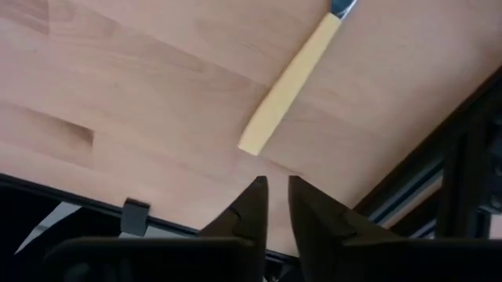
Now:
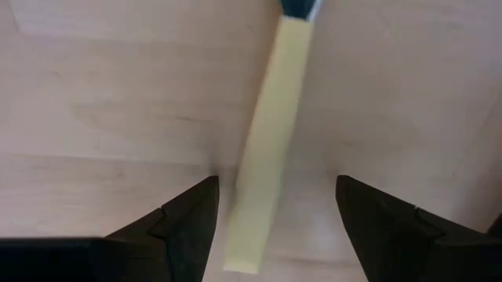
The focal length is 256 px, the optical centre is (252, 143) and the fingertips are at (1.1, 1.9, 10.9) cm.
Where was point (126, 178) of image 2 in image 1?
[204, 74]
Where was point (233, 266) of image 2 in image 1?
[244, 147]
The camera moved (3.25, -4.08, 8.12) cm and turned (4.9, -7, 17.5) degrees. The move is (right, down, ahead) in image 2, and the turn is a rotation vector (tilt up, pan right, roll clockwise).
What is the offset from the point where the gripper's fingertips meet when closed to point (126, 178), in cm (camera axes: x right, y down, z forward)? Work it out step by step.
Same point in image 1: (204, 74)
Lens distortion: small
With the camera's turn undone = (204, 74) rotated by (-4.9, 7, -17.5) degrees = (221, 110)
Shift in x = 221 - 126 = 95 px
Pixels from centre = 221 - 252 = -31 px
Depth = (focal length * move right - pixels from centre * move ahead) / shift = (256 * 3.25 - (-31) * 8.12) / 95 = (832 - (-251.72)) / 95 = 1083.72 / 95 = 11.4 cm
Right of the camera = (x - centre x) * depth / focal length = (126 - 252) * 11.4 / 256 = -5.6 cm
Down from the camera = (y - centre y) * depth / focal length = (178 - 143) * 11.4 / 256 = 1.6 cm
Offset = (right, down, depth) - fingertips = (-5.6, 1.6, 11.4) - (1.1, 1.9, 10.9) = (-6.7, -0.3, 0.5) cm
Between the fingers? no
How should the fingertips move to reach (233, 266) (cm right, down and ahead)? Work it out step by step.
Same point in image 1: (244, 147)
Lens distortion: small
With the camera's turn undone = (244, 147) rotated by (-4.9, 7, -17.5) degrees = (280, 166)
Shift in y = 166 - 266 = -100 px
Pixels from centre = 166 - 143 = 23 px
Depth = (focal length * move down - pixels from centre * move ahead) / shift = (256 * (-4.08) - 23 * 8.12) / (-100) = (-1044.48 - 186.76) / (-100) = -1231.24 / (-100) = 12.3 cm
Right of the camera = (x - centre x) * depth / focal length = (233 - 252) * 12.3 / 256 = -0.9 cm
Down from the camera = (y - centre y) * depth / focal length = (266 - 143) * 12.3 / 256 = 5.9 cm
Offset = (right, down, depth) - fingertips = (-0.9, 5.9, 12.3) - (1.1, 1.9, 10.9) = (-2.0, 4.0, 1.4) cm
Between the fingers? no
